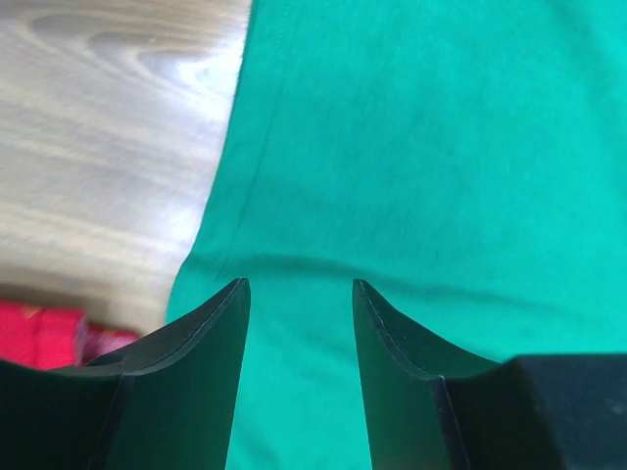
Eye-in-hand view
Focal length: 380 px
Camera-to-surface at (420, 173) range? A rough figure will do. -> 20 cm
Compute the norm of the vector from the surface at (420, 173) to the surface at (378, 376). A rough figure will do. -> 14 cm
How far is the surface at (269, 403) located from the surface at (495, 252)? A rough figure will do. -> 17 cm
